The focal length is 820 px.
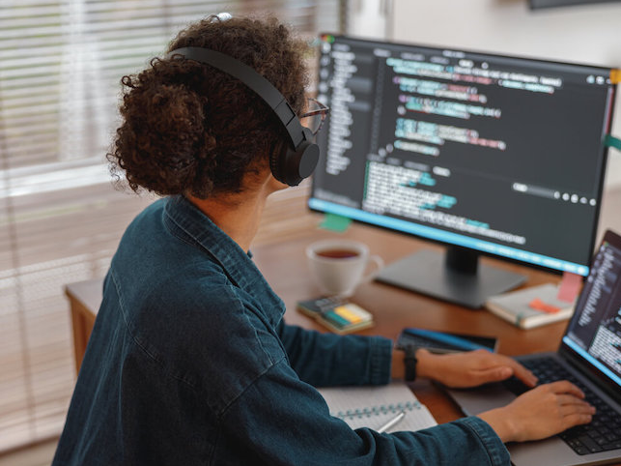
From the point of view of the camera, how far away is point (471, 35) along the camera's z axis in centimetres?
237

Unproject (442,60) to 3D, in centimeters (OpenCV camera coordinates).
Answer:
(24, -31, 150)

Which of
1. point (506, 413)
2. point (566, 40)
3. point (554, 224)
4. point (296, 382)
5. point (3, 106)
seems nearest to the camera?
point (296, 382)

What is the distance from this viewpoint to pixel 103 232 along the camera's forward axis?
2.06 metres

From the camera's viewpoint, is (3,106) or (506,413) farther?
(3,106)

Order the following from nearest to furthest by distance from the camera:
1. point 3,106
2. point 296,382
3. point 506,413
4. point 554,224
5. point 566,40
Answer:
point 296,382 → point 506,413 → point 554,224 → point 3,106 → point 566,40

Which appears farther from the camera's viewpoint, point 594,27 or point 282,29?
point 594,27

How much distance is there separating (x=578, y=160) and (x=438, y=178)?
0.86 ft

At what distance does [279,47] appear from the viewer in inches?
39.0

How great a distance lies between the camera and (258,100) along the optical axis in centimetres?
95

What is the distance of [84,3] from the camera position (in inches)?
73.8

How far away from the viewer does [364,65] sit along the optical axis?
62.5 inches

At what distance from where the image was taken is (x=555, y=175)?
1.44 m

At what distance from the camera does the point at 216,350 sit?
89 cm

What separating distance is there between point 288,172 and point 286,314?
57 centimetres

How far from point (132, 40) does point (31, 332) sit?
757mm

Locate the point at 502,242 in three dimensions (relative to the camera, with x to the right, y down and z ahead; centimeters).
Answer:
(35, 2, 152)

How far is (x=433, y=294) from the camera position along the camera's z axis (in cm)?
160

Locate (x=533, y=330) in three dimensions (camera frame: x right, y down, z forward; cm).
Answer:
(40, 17, 148)

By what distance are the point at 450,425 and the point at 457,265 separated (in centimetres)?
66

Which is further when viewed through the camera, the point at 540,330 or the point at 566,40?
the point at 566,40

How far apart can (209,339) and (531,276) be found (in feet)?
3.21

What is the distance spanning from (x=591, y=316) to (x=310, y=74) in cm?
59
